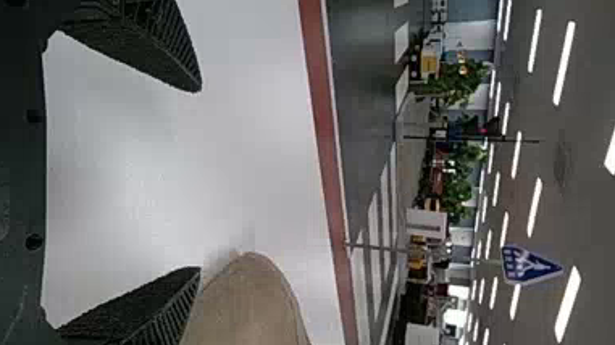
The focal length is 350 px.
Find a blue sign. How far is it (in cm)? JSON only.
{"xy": [528, 268], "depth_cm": 308.5}
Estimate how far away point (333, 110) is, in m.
3.17
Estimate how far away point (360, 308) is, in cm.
468.5
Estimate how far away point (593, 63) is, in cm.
440.5
